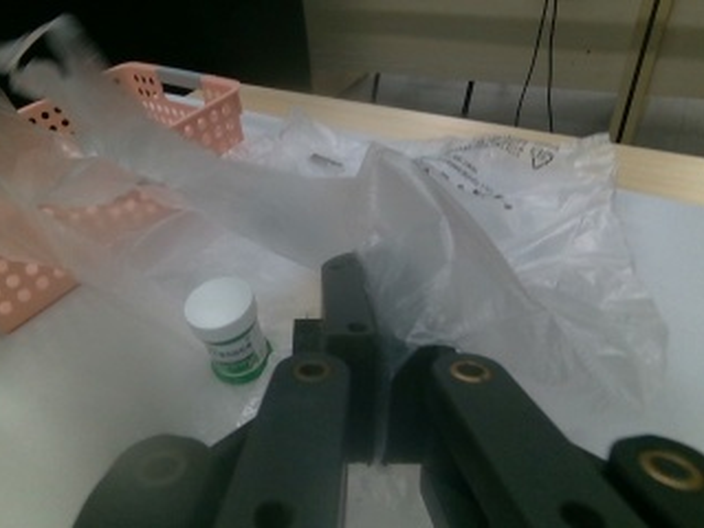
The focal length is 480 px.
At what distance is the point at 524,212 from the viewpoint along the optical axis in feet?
1.09

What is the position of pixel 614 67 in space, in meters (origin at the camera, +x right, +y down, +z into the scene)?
(0.709, -0.534, 1.340)

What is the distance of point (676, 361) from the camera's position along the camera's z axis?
10.39 inches

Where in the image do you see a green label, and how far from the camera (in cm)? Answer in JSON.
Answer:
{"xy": [238, 355], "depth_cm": 27.1}

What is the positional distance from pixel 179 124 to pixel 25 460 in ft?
0.89

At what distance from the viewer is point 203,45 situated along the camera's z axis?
112.6 centimetres

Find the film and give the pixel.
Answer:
[467, 232]

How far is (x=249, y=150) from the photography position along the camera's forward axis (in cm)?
44.7

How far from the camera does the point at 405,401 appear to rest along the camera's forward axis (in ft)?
0.25

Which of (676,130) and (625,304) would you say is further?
(676,130)

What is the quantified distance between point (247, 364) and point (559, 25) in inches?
55.30

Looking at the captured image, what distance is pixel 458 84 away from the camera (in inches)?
82.26

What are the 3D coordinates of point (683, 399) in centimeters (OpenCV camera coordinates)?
(16.4, 6.7, 24.8)

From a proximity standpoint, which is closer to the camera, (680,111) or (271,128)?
(271,128)

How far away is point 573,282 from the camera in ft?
0.97

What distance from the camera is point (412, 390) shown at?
0.08m

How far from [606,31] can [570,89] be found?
168 millimetres

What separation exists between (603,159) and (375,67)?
1.48 meters

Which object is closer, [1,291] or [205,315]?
[205,315]
